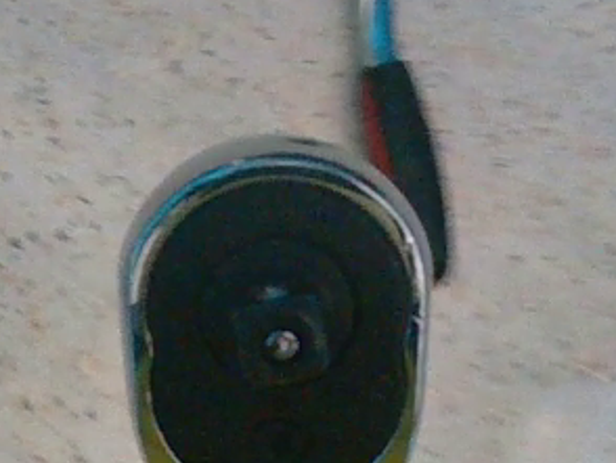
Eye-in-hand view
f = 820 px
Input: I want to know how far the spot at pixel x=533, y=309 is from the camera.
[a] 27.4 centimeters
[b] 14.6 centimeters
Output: a
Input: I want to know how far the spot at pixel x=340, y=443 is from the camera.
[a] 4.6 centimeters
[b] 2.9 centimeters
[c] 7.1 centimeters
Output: c
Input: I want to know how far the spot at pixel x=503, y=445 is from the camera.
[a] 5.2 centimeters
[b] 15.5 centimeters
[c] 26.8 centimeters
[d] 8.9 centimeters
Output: c
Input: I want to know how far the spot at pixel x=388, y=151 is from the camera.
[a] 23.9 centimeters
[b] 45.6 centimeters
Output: a
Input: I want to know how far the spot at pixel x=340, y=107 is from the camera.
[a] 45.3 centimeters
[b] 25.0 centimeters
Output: b
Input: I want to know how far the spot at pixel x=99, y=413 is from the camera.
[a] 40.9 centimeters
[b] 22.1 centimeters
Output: b
